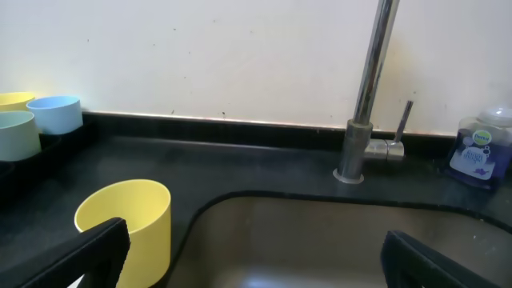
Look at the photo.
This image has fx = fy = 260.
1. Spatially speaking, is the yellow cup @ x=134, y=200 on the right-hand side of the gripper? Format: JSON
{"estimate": false}
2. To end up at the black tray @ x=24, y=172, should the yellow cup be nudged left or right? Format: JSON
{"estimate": "left"}
